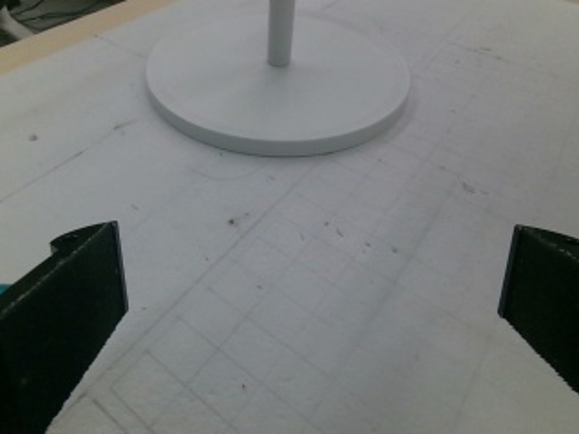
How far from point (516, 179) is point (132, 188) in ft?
0.792

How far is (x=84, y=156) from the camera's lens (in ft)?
0.811

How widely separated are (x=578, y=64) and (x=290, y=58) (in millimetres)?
271

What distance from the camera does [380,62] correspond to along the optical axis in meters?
0.326

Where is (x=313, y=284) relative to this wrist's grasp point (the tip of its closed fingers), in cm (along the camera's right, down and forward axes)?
(0.7, 2.6, 8.2)

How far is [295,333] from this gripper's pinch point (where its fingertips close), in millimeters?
80

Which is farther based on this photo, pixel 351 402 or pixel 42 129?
pixel 42 129

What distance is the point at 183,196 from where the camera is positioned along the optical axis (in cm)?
23.0

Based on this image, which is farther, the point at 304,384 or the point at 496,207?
the point at 496,207

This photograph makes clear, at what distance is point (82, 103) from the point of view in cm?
28.4

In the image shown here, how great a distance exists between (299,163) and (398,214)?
70 mm

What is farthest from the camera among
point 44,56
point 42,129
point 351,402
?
point 44,56

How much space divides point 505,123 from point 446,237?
0.442 feet

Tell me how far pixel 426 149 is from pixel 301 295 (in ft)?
0.479

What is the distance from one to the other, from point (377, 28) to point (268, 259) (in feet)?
0.992

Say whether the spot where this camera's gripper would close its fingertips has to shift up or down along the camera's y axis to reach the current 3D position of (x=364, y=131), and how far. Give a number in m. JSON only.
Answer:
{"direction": "up", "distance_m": 0.065}

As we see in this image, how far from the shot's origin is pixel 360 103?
285 mm

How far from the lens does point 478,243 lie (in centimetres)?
22.0

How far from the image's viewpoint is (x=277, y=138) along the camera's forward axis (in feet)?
0.827

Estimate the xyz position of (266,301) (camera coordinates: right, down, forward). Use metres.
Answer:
(-0.011, 0.040, 0.189)

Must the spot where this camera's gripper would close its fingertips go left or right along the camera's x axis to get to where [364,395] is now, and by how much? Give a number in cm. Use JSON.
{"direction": "right", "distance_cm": 2.6}

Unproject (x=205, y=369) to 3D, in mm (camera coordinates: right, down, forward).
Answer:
(-36, 65, 165)

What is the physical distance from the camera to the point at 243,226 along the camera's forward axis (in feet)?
0.713

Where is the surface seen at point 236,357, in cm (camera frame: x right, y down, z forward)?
(-2.3, 6.1, 17.0)

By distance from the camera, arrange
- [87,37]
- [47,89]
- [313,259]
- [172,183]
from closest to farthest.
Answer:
[313,259]
[172,183]
[47,89]
[87,37]

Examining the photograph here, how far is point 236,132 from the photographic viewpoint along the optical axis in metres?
0.254

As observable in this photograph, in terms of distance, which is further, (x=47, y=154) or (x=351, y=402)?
(x=47, y=154)
